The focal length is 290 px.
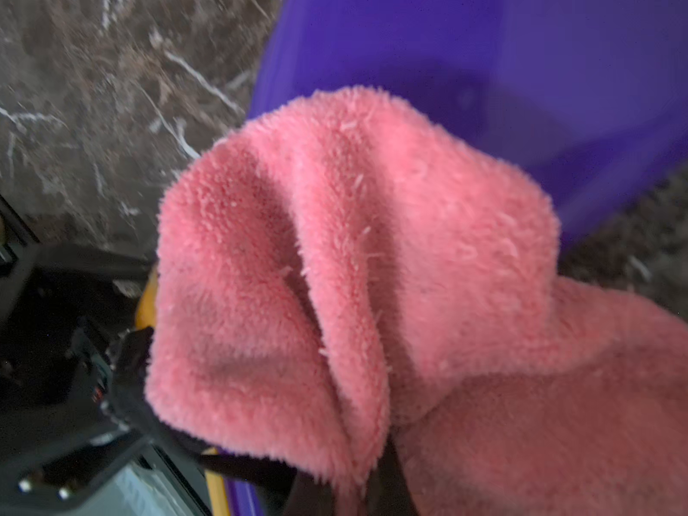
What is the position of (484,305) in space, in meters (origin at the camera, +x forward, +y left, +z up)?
(0.070, -0.035, -0.011)

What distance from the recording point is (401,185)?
2.82 inches

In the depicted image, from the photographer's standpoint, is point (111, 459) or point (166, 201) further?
point (111, 459)

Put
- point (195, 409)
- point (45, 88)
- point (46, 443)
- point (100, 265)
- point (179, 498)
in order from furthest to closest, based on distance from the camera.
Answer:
point (45, 88) > point (179, 498) > point (100, 265) > point (46, 443) > point (195, 409)

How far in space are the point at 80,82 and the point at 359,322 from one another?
34.4 cm

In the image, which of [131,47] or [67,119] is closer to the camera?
[131,47]

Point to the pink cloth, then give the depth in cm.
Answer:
(363, 267), 7.1 cm

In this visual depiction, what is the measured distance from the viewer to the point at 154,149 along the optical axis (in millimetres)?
221

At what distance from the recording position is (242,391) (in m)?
0.069

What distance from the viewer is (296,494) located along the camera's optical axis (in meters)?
0.061

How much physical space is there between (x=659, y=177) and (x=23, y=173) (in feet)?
1.730

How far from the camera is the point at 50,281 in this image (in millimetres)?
163

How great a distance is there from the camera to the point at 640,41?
3.65 inches

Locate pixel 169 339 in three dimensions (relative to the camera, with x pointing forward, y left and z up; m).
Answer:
(0.072, 0.043, -0.019)

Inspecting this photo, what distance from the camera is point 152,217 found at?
0.754 feet

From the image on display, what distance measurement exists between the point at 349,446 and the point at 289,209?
0.056m

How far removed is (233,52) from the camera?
0.584ft

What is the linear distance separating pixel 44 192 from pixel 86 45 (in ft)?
0.511
